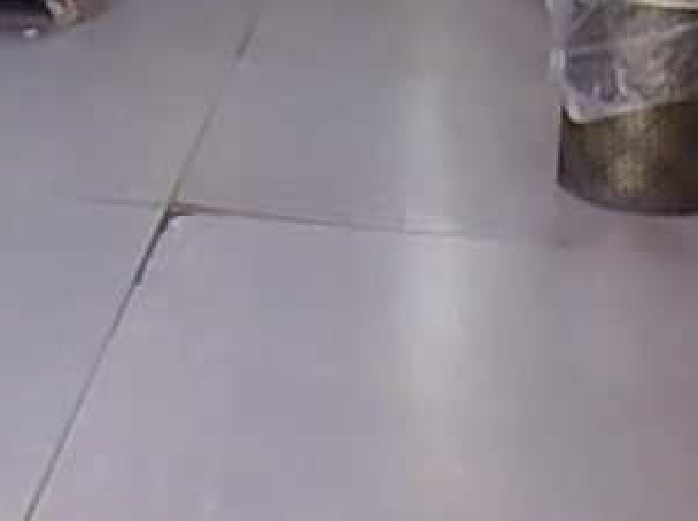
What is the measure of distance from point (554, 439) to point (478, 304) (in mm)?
231

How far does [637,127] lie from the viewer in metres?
1.48

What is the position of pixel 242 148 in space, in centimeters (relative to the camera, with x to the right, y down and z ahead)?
(-15.2, -16.0, 181.2)

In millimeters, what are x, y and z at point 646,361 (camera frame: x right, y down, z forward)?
(284, 96, 1249)

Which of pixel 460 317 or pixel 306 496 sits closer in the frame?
pixel 306 496

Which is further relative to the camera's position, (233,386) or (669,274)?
(669,274)

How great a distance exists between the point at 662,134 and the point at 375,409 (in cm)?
56.2

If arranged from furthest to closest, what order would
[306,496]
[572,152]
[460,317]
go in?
[572,152] > [460,317] > [306,496]

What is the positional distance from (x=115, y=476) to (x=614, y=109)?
0.81 m

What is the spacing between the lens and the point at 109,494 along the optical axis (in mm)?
906

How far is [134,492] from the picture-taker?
2.998 feet

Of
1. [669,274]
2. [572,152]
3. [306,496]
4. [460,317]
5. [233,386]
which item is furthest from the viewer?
[572,152]

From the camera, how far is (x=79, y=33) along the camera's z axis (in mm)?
2025

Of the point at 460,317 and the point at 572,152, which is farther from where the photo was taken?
the point at 572,152

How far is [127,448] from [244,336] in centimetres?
25.3

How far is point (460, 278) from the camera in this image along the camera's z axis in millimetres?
1344

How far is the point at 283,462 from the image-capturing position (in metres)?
1.02

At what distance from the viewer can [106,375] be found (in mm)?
1089

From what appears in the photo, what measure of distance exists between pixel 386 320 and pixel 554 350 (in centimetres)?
16.3

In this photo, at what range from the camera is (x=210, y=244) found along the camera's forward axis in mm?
1312

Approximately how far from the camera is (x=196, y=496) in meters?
0.93

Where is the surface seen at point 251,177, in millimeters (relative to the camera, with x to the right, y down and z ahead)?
(-140, -119, 1829)

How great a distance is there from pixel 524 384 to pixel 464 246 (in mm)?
258
